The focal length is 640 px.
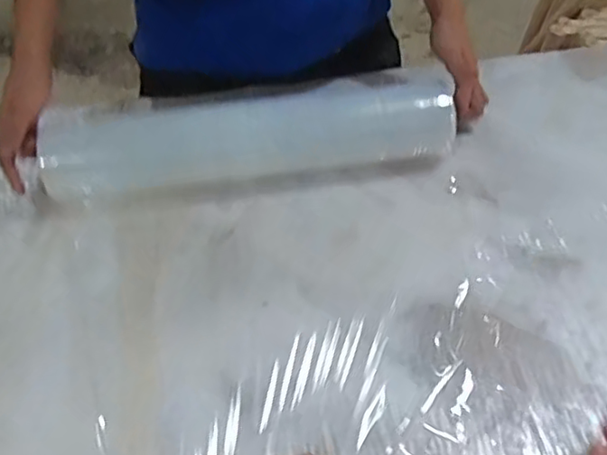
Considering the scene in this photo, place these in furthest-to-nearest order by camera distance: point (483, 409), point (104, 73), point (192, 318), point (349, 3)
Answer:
point (104, 73) → point (349, 3) → point (192, 318) → point (483, 409)

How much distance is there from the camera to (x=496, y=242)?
0.737 meters

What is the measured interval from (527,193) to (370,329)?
26.9cm

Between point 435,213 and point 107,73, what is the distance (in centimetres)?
187.0

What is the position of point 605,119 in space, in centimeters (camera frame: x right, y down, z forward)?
(40.0, -14.3, 85.0)

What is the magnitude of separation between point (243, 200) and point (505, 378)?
36.3 centimetres

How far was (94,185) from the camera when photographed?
2.476 ft

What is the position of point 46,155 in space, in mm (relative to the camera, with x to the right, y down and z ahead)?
(-306, -86, 764)

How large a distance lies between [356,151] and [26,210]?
0.414m

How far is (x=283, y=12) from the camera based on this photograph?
0.835 meters

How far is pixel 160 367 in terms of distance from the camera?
2.136ft

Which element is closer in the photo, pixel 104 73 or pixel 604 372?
pixel 604 372

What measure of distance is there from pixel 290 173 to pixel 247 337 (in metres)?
0.229

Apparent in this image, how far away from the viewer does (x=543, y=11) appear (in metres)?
1.720

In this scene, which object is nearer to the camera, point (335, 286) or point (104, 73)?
point (335, 286)

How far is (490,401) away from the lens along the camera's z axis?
61.4 centimetres

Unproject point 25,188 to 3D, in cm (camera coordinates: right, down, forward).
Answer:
(-34.5, -4.9, 79.8)

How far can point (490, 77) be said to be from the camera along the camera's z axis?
926 millimetres

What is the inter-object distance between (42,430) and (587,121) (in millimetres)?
746

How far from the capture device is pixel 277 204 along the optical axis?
785 mm

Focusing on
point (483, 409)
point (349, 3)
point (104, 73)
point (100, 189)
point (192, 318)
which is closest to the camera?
point (483, 409)

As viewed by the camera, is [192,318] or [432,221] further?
[432,221]

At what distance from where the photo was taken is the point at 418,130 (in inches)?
31.58
